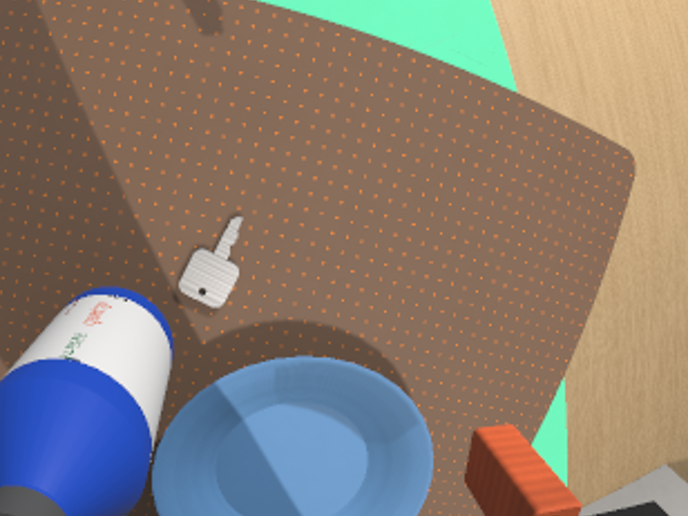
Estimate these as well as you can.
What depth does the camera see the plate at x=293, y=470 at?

30.0 cm

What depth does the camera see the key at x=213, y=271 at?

26.6 cm

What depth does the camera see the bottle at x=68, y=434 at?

14.4 cm

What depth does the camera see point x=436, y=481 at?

32.8 cm

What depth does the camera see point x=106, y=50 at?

23.5 cm

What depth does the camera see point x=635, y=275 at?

139.3 cm

